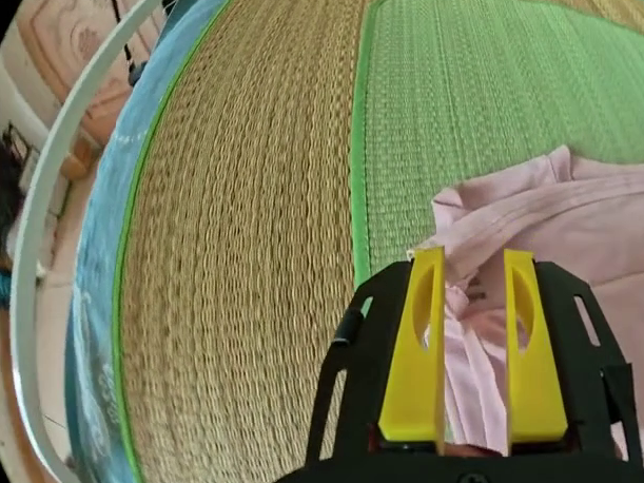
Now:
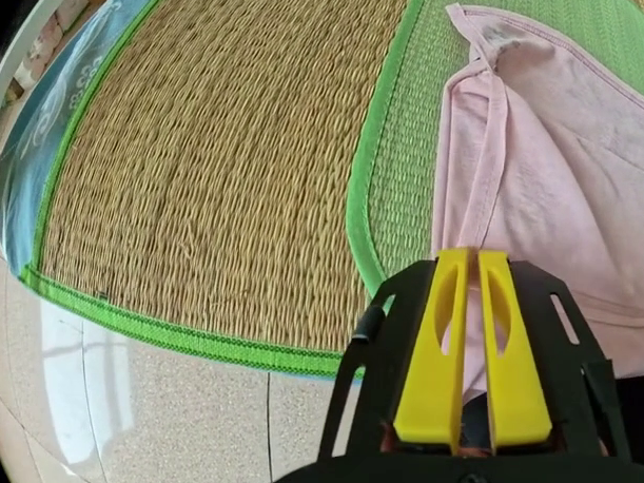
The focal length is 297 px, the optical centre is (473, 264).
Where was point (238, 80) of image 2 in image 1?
[241, 395]
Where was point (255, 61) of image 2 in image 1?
[243, 369]
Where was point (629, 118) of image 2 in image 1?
[640, 199]
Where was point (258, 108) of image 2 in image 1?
[275, 422]
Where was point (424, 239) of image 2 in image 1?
out of view
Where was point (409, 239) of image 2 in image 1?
out of view
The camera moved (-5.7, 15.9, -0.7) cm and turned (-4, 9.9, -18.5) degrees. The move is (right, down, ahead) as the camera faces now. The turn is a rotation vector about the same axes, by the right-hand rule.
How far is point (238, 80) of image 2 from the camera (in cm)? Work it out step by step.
Match in image 1: (241, 395)
Lens distortion: too large to triangulate
Estimated depth: about 15.1 cm
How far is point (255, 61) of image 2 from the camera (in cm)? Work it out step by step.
Match in image 1: (243, 369)
Lens distortion: too large to triangulate
Estimated depth: about 15.8 cm
